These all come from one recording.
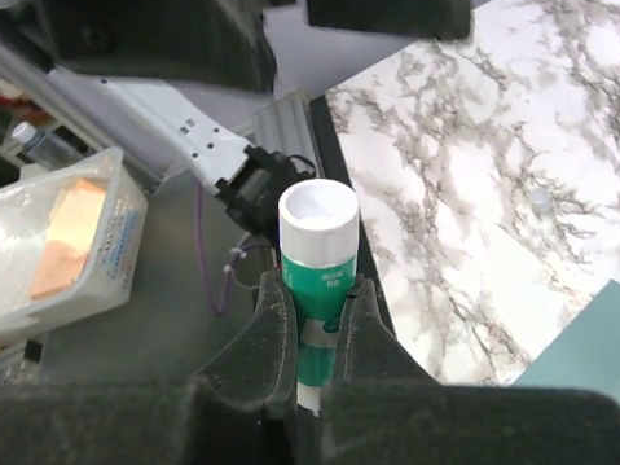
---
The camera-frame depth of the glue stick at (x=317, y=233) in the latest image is 0.11 m.
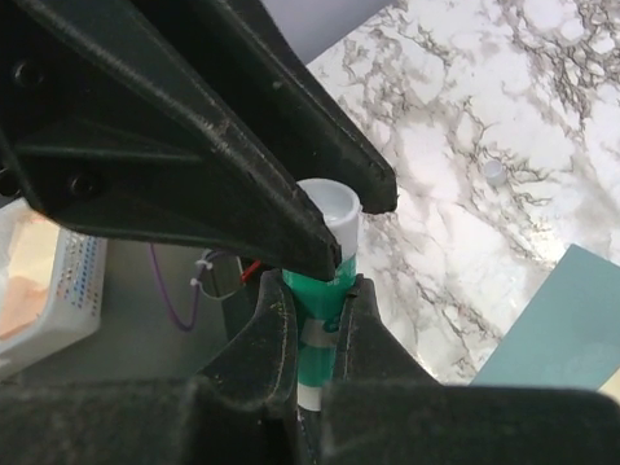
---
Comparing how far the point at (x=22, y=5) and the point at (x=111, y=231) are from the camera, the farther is the point at (x=111, y=231).
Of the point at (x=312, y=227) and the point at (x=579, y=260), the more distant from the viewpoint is the point at (x=579, y=260).
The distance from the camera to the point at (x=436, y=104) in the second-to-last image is 0.66 m.
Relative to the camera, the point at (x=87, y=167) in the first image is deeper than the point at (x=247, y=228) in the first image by 0.25 m.
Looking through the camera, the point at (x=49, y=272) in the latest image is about 0.79 m away.
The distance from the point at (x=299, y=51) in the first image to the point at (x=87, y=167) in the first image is 0.38 m.
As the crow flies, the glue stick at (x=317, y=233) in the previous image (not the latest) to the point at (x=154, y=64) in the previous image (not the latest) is 0.07 m.
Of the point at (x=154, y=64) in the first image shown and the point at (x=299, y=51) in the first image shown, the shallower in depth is the point at (x=154, y=64) in the first image shown.
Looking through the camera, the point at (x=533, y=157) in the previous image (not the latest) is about 0.54 m away.
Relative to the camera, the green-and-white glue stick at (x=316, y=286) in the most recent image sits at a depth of 0.12 m.
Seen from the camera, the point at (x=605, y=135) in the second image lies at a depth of 0.46 m.
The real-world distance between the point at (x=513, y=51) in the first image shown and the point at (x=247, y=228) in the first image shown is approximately 0.41 m.
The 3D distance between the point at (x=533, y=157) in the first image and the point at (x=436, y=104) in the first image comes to 0.17 m.
